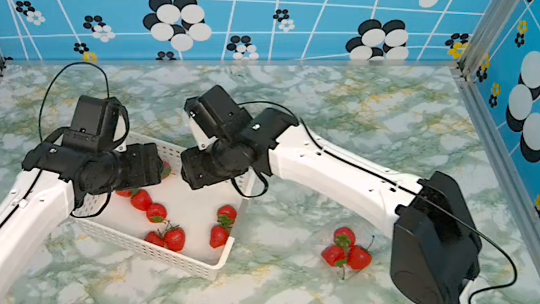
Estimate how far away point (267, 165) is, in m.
0.643
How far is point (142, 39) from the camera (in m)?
1.214
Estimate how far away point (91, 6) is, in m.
1.146
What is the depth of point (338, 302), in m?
0.867
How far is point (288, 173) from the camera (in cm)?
63.3
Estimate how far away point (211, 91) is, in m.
0.709
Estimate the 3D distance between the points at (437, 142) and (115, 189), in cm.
72.6
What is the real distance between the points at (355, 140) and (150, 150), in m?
0.517
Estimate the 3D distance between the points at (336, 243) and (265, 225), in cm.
13.5
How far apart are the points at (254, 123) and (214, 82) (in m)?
0.538
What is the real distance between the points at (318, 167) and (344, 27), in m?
0.695
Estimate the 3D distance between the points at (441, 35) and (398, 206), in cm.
81.8
